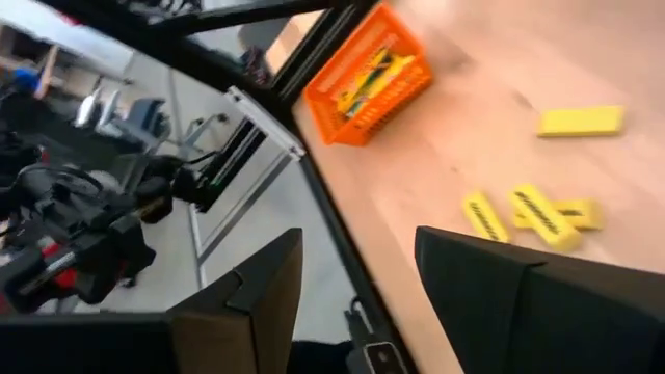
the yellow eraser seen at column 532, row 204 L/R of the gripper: right
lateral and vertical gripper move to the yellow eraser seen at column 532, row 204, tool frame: right 15.2 centimeters, down 5.3 centimeters
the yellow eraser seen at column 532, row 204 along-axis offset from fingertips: 15.4 centimeters
